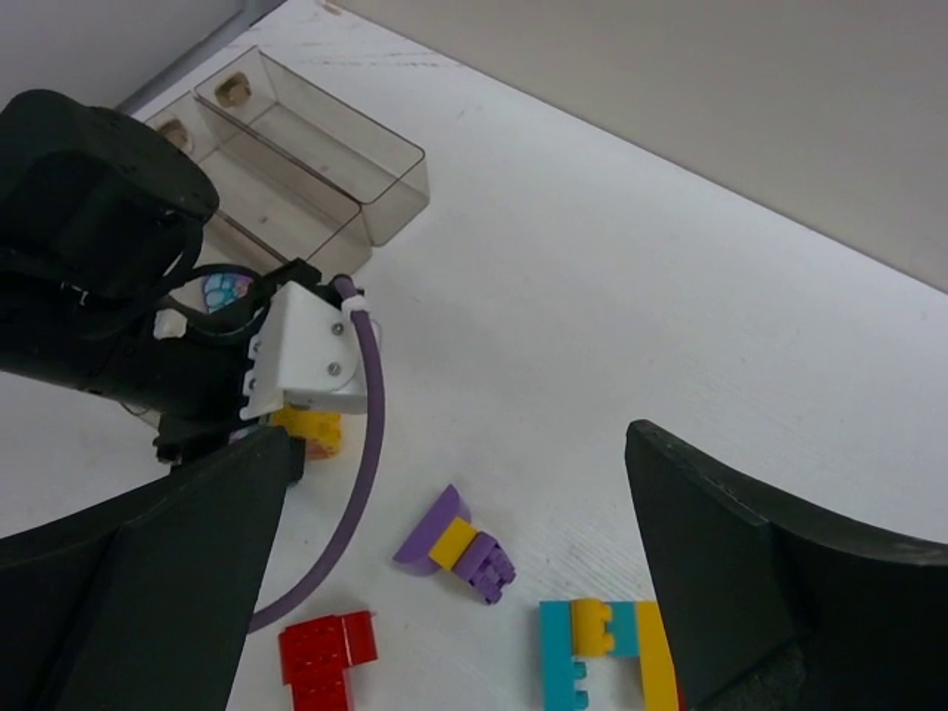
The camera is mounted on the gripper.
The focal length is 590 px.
Horizontally in the image, which side of the purple plastic brick at (x=449, y=507) is the gripper on? Answer: right
If the gripper were moved 30 mm forward, would its fingertips pass beyond the yellow brick at (x=455, y=539)? True or false? Answer: False
would the gripper's fingertips end up beyond the purple plastic brick at (x=449, y=507) after going 200 mm forward? True or false? Answer: True
